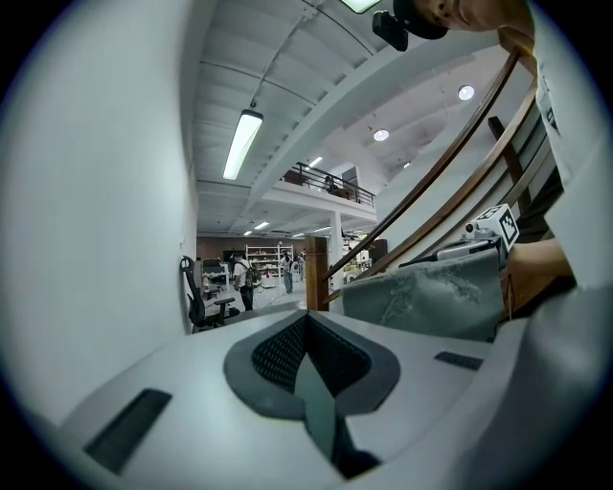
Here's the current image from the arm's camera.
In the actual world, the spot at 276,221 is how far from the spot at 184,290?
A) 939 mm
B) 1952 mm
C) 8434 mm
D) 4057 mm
D
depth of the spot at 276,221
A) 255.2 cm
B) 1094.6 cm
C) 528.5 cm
C
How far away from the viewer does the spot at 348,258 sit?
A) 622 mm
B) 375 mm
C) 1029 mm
C
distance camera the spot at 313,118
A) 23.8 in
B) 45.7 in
B
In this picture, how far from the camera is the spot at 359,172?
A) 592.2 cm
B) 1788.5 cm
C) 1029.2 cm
A
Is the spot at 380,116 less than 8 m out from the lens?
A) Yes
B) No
A
